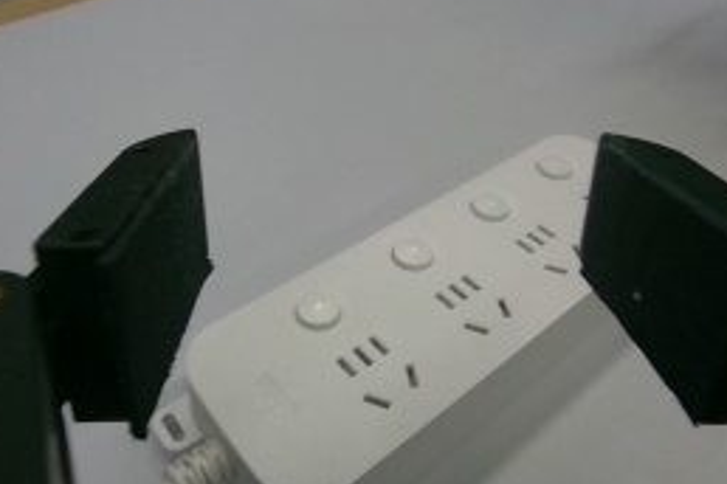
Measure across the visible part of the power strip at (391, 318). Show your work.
Actual span ~ 7.4 cm
Opposite edges: (351, 248), (460, 439)
Span in the image = sqrt((460 - 351)**2 + (439 - 248)**2) = 220 px
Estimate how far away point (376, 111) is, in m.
0.354
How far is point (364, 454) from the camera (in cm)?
16.5
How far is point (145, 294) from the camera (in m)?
0.082
